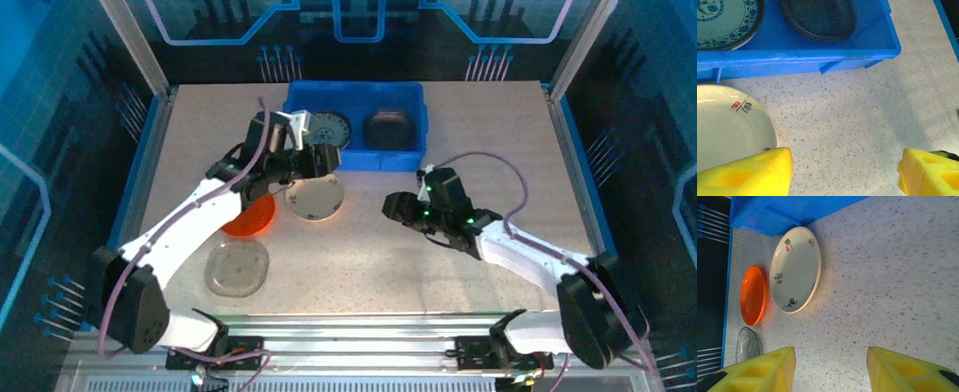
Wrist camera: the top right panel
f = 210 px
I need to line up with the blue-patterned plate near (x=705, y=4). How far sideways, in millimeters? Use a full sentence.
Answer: In the left-right direction, the blue-patterned plate near (x=705, y=4) is displaced from the claw by 180 mm to the left.
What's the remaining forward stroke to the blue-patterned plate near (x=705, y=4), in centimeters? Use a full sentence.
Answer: Moving straight along its axis, the tool tip reaches the level of the blue-patterned plate near (x=705, y=4) after 20.6 cm.
